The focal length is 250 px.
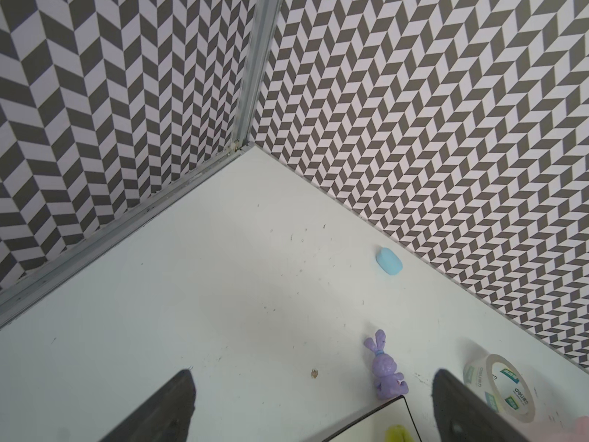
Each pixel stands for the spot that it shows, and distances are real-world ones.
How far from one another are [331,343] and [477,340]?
14.08 inches

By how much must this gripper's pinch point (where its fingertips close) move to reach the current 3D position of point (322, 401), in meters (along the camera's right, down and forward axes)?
(0.034, 0.171, 0.227)

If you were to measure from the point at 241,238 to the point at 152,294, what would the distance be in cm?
15.9

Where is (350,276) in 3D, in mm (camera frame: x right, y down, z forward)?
(115, 106, 484)

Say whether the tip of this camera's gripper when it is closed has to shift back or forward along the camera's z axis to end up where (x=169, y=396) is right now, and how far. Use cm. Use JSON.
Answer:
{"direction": "back", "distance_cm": 1.7}

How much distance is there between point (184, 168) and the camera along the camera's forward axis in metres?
0.53

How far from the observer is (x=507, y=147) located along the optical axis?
1.460ft

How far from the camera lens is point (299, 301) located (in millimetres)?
404

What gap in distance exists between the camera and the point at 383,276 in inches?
20.38

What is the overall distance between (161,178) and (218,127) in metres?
0.17

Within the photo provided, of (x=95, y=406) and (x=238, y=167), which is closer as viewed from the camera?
(x=95, y=406)

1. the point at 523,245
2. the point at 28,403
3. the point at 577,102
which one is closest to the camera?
the point at 28,403

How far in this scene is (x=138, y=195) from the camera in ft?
1.44

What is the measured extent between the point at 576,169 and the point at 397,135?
1.007 ft

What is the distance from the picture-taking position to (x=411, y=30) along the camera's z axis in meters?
0.43

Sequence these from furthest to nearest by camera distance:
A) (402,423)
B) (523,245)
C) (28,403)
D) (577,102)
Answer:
(523,245), (577,102), (402,423), (28,403)

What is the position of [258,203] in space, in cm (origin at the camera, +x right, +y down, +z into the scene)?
(-6.9, -3.0, 50.7)

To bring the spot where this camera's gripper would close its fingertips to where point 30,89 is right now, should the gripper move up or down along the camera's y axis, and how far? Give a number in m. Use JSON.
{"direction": "up", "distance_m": 0.161}

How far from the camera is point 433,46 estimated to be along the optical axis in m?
0.42

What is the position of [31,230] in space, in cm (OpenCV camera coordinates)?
(-29.5, 1.2, 29.5)

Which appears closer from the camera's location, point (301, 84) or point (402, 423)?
point (402, 423)

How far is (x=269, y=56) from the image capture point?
53.4cm

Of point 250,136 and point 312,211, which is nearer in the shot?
point 312,211

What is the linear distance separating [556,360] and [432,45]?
0.72 m

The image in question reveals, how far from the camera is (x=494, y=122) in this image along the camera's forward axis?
0.43m

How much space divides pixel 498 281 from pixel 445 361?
27.9 centimetres

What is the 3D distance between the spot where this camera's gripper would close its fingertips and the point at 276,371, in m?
0.27
